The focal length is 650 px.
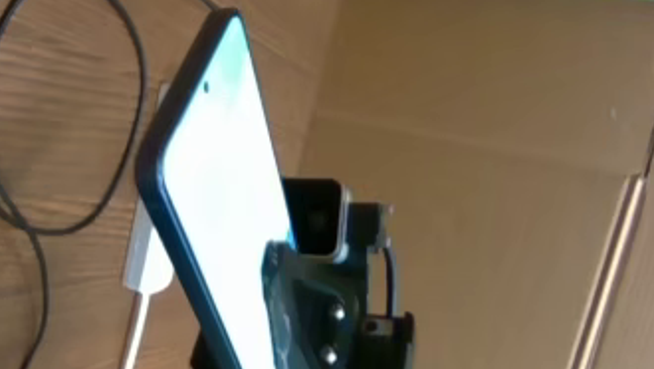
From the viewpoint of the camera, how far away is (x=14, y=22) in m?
0.42

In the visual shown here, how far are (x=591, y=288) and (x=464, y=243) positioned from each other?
0.16 metres

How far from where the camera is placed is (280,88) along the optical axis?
0.86m

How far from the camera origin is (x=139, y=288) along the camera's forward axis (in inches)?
24.09

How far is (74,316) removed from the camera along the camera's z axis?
0.55m

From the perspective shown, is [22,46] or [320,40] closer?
[22,46]

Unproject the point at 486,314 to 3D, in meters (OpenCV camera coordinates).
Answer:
(0.208, 0.174, 0.892)

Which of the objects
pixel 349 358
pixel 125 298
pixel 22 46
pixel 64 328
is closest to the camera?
pixel 349 358

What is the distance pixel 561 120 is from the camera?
88.7 centimetres

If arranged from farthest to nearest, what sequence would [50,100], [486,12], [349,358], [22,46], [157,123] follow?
[486,12], [50,100], [22,46], [349,358], [157,123]

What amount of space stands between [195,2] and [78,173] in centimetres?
21.7

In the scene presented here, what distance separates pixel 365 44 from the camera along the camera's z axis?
0.97 meters

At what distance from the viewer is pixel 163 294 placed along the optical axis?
69.0 cm

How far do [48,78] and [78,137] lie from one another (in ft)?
0.20

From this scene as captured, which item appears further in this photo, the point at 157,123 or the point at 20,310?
the point at 20,310

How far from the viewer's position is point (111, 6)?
0.52 meters

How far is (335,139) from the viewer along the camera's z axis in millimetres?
974

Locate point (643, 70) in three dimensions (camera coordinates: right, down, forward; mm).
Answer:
(380, -138, 866)

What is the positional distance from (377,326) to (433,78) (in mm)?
674

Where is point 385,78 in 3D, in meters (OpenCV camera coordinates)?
(0.079, -0.151, 0.959)

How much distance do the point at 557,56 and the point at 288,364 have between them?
747 mm

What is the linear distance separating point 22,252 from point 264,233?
319 millimetres
